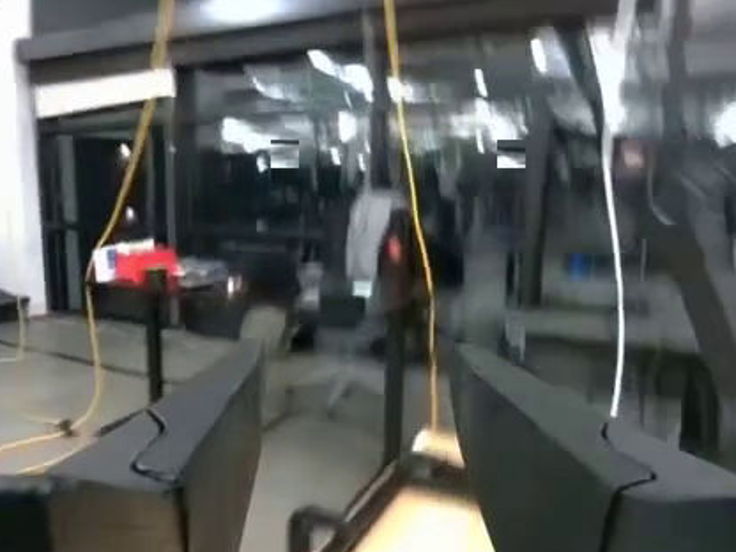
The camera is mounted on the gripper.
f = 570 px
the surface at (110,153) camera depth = 4.53 m
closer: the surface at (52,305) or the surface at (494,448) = The surface at (494,448)
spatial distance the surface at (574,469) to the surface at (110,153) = 5.07 m
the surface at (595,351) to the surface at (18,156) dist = 5.03 m
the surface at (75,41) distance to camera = 4.27 m
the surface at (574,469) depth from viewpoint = 0.07 m
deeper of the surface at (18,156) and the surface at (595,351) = The surface at (18,156)
